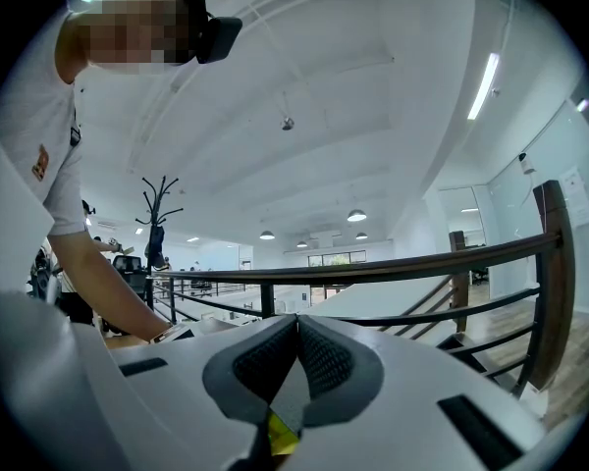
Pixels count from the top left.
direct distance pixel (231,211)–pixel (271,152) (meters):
3.74
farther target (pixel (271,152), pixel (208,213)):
pixel (208,213)
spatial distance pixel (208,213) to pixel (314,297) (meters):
6.41
